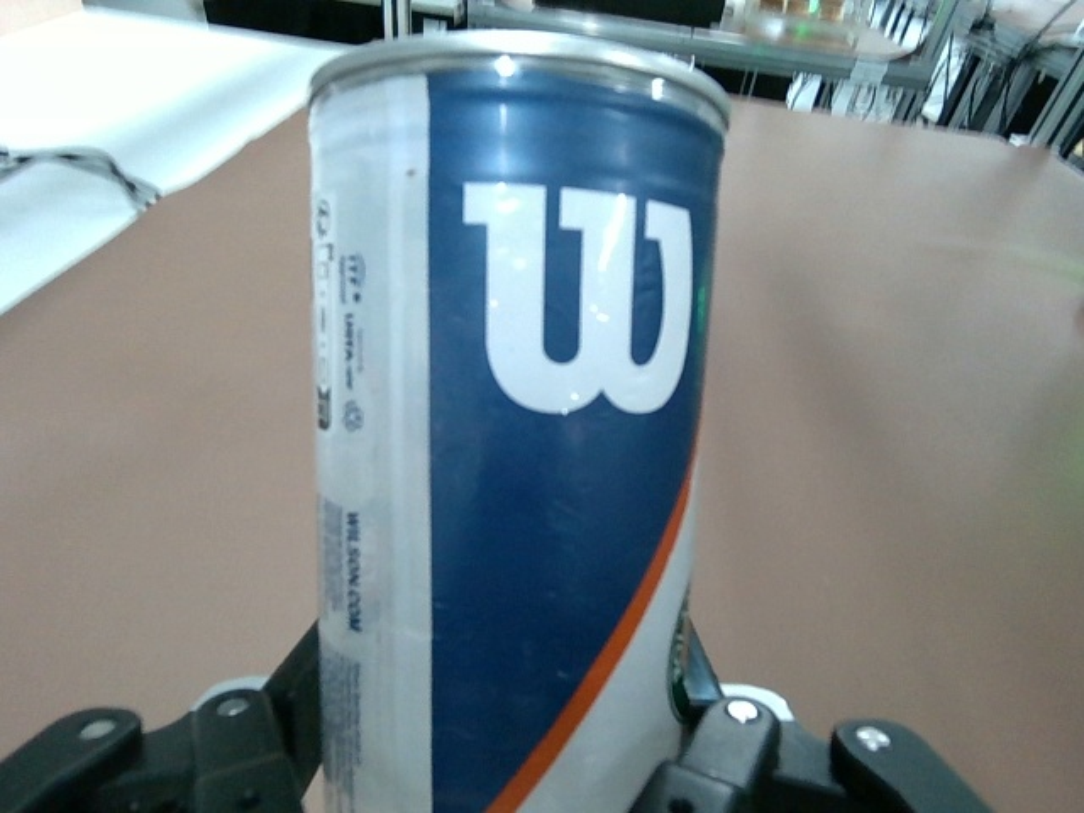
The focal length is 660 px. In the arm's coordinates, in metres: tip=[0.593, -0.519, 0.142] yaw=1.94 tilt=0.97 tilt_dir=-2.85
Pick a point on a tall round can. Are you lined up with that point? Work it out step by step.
Tall round can: pixel (514, 182)
Going straight down, the gripper lands at: (506, 661)
Offset right in the picture ≈ -0.005 m
Offset up in the picture ≈ -0.001 m
Picture right, in the arm's axes = (cos(yaw), sin(yaw)) = (cos(1.94), sin(1.94)) = (-0.361, 0.933)
Picture up, in the arm's axes = (-sin(yaw), cos(yaw)) = (-0.933, -0.361)
Move = offset right · picture right + offset up · picture up = -0.005 · (-0.361, 0.933) + (-0.001) · (-0.933, -0.361) = (0.003, -0.004) m
Target = tip + move = (0.593, -0.519) + (0.003, -0.004) = (0.596, -0.523) m
Distance to move = √(0.003² + (-0.004)²) = 0.005 m
Lined up (within 0.02 m)? 0.005 < 0.02, so yes
